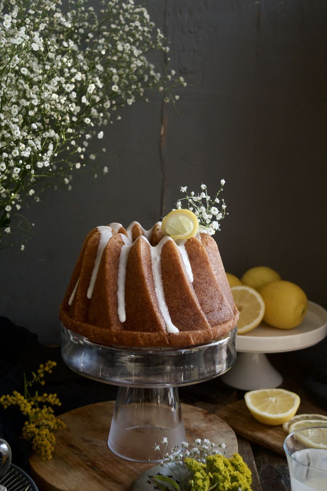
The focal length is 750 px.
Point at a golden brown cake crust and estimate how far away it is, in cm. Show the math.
Location: (141, 291)
Edges: (67, 290), (231, 294)
Span in pixels = √((231 - 67)² + (294 - 290)²) = 164 px
True span ≈ 17.2 cm
Depth = focal length · true span / span in pixels = 750 · 17.2 / 164 = 78.7 cm
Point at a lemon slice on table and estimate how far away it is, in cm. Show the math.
Location: (272, 405)
Edges: (245, 403), (298, 407)
Span in pixels = √((298 - 245)² + (407 - 403)²) = 53 px
True span ≈ 6.6 cm
Depth = focal length · true span / span in pixels = 750 · 6.6 / 53 = 93.4 cm
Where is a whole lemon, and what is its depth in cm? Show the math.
Location: (283, 304)
Edges: (270, 281), (296, 325)
Span in pixels = √((296 - 270)² + (325 - 281)²) = 51 px
True span ≈ 7.2 cm
Depth = focal length · true span / span in pixels = 750 · 7.2 / 51 = 105.9 cm
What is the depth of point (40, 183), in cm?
112.6
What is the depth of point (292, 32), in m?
1.140
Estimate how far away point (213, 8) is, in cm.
113.2
